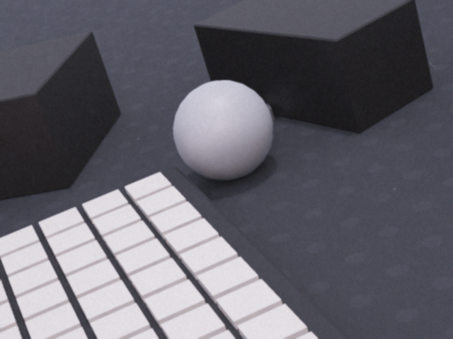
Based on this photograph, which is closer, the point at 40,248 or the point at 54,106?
the point at 40,248

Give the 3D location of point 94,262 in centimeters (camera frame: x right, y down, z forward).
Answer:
(-4.8, 3.4, 36.5)

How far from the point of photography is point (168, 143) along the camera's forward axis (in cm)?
49.6

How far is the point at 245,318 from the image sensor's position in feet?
1.00

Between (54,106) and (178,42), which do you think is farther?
(178,42)

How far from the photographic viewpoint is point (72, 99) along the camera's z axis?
1.632 feet

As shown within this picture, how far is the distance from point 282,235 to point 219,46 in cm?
15.0

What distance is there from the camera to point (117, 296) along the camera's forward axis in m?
0.34

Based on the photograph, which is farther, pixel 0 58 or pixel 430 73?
pixel 0 58

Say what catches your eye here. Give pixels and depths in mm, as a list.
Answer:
- ball (223, 130): 411 mm

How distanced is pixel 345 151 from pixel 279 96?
0.06 m

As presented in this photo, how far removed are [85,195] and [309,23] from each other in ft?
0.42

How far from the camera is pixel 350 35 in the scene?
0.43 metres

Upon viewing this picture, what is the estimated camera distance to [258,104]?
0.42m

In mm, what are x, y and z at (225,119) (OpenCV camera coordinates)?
(0, -21, 411)

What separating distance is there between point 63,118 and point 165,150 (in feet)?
0.17

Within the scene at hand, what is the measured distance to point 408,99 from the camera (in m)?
0.46

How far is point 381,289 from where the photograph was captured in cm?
32.7
